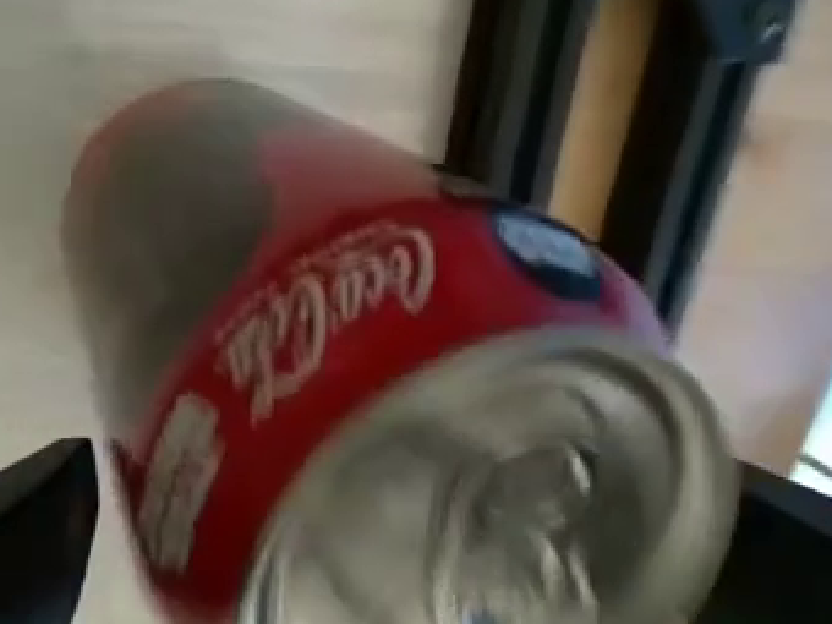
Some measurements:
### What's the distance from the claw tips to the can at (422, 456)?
4.1 cm

